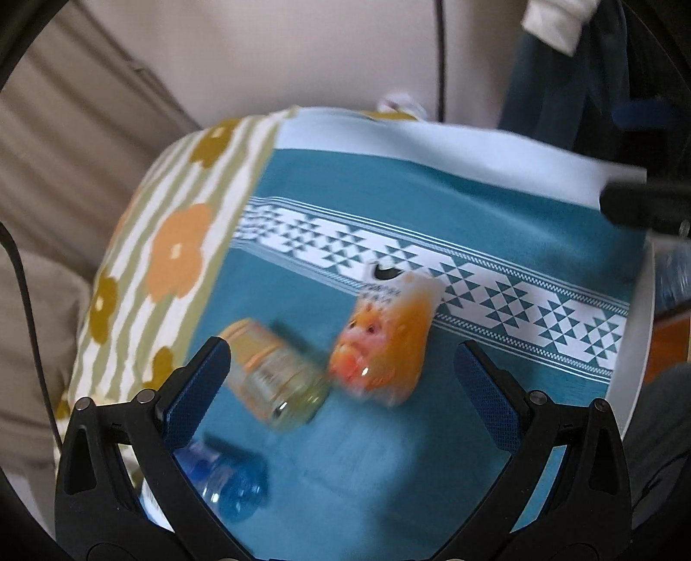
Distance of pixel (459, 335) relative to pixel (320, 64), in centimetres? 76.2 cm
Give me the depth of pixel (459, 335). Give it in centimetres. 17.2 cm
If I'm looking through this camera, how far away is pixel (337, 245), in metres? 0.231 m
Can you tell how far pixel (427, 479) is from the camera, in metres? 0.137 m
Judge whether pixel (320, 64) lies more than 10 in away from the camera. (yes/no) yes
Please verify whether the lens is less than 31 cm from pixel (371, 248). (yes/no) yes
